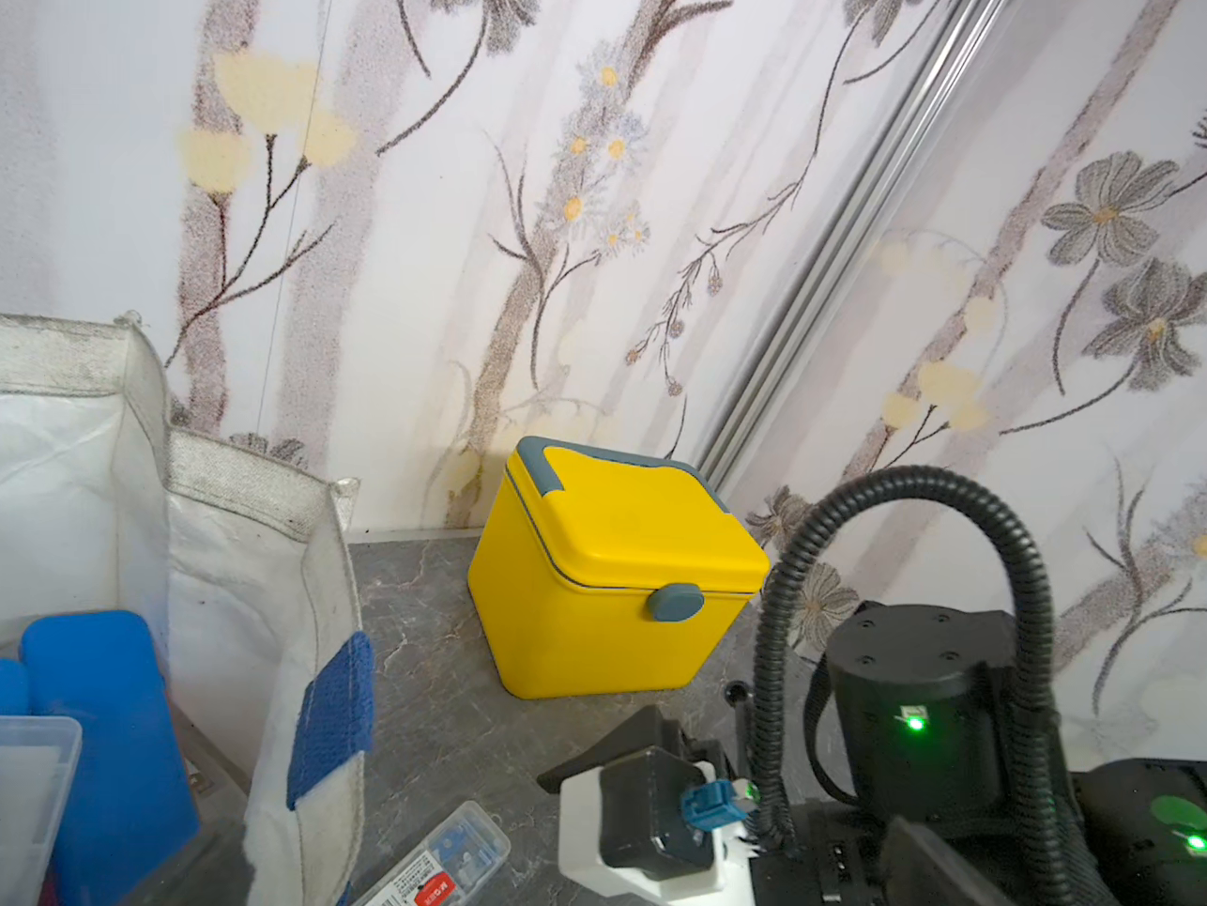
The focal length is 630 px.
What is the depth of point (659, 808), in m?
0.20
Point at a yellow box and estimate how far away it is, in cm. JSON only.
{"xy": [616, 574], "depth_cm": 44.7}
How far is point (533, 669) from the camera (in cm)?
48.7
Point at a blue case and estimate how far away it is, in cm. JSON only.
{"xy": [90, 655], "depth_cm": 28.9}
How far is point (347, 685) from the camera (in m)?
0.19
